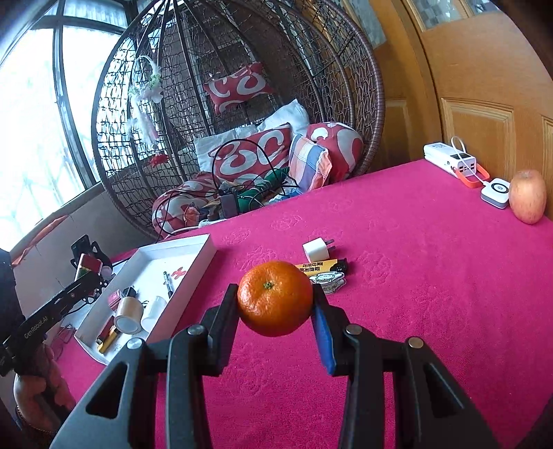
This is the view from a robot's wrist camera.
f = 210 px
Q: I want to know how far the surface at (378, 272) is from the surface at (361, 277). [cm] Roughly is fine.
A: 2 cm
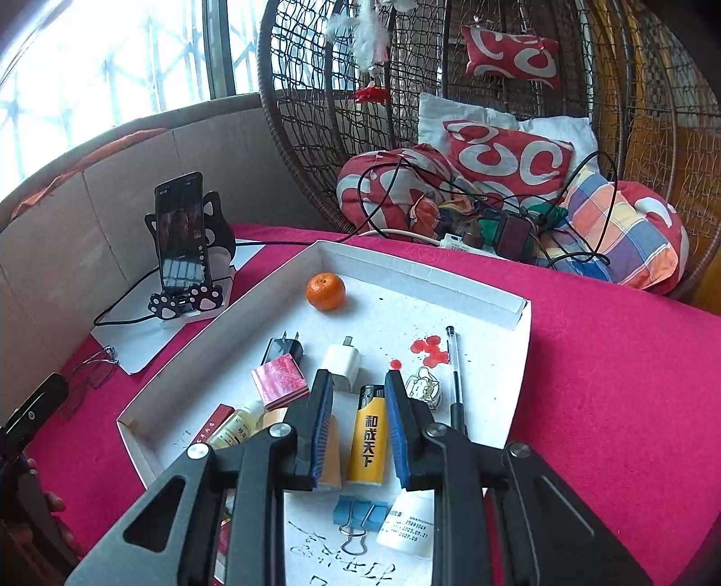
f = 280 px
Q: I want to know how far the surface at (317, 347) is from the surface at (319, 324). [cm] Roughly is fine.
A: 3 cm
